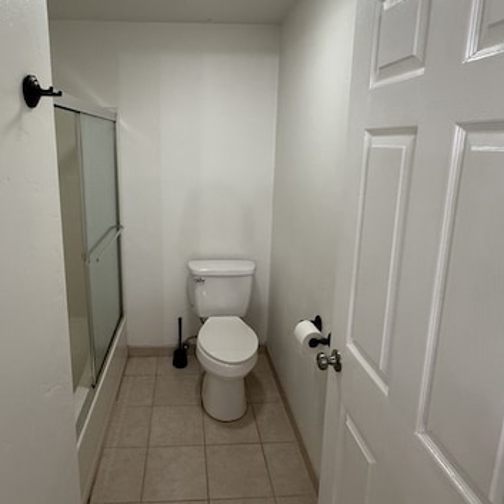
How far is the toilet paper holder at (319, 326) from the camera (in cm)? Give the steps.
Edges: (316, 315), (316, 347)
Real size across the line of sight: about 10.8 cm
Apparent size = 347 - 315 = 32 px
Focal length: about 360 px
Distance = focal length * real size / apparent size = 360 * 10.8 / 32 = 121.5 cm
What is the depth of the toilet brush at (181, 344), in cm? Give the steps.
Edges: (180, 316), (180, 369)
Real size across the line of sight: about 36.6 cm
Apparent size = 369 - 316 = 53 px
Distance = focal length * real size / apparent size = 360 * 36.6 / 53 = 248.6 cm
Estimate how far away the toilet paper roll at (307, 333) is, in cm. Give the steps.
Edges: (295, 339), (316, 326)
Real size across the line of sight: about 8.9 cm
Apparent size = sqrt((316 - 295)^2 + (339 - 326)^2) = 25 px
Distance = focal length * real size / apparent size = 360 * 8.9 / 25 = 128.2 cm
